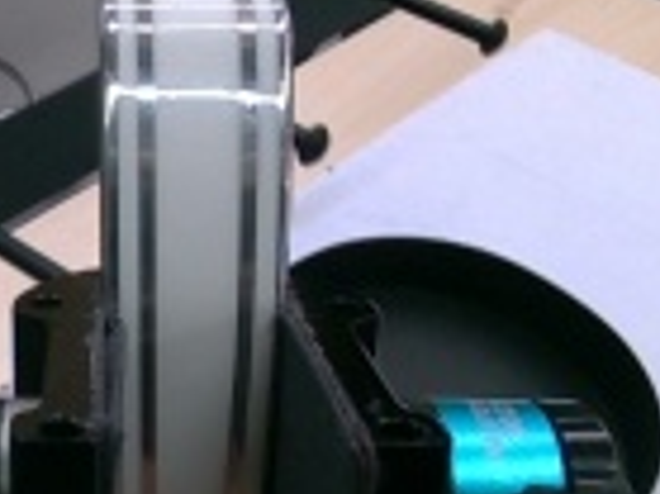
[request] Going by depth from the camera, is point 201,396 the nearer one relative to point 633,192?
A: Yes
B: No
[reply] A: Yes
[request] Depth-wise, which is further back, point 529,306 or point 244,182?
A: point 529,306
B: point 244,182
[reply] A: point 529,306
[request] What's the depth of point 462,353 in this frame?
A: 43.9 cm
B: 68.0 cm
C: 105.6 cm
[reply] A: 43.9 cm
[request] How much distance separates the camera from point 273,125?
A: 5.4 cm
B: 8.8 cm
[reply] B: 8.8 cm
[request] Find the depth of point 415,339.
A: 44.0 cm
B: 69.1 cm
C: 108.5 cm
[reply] A: 44.0 cm
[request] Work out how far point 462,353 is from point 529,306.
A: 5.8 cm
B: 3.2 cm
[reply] B: 3.2 cm
